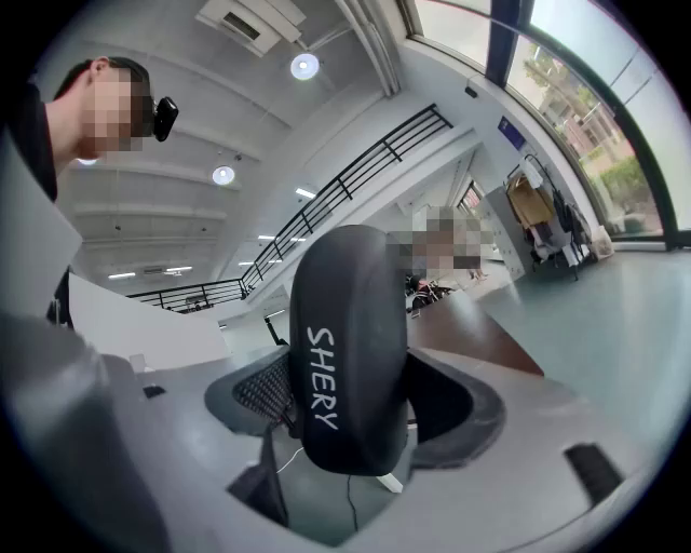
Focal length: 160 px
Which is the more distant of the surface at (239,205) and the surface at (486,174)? surface at (239,205)
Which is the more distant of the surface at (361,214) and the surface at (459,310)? surface at (361,214)
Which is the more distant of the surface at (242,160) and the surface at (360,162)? surface at (242,160)
